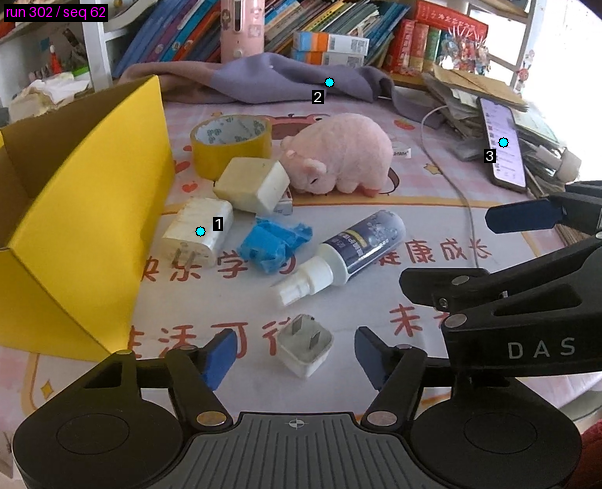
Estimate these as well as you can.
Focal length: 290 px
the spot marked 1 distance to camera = 20.1 cm
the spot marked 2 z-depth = 45.4 cm
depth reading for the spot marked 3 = 34.7 cm
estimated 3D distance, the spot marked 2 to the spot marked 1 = 39.4 cm
